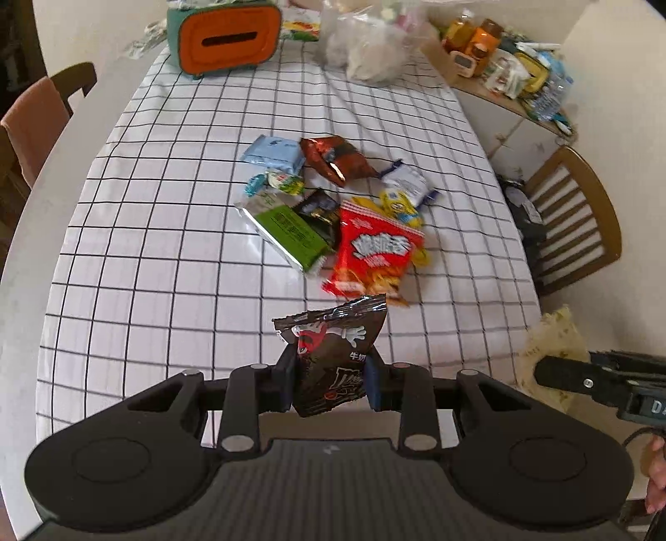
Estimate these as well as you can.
> Point to a green packet.
(x=291, y=234)
> So how far away from us is the spot at pixel (x=343, y=24) in this picture? Answer in centimetres. Number only.
44.9
> For this image, is the camera closer to the spot at pixel (x=380, y=133) or not, when compared with the cluttered cabinet? (yes/no)
Yes.
> Can you see the red chip bag? (yes/no)
Yes.
> Locate a checked tablecloth and estimate the distance from the camera (centimetres).
(x=166, y=232), 32.4 cm
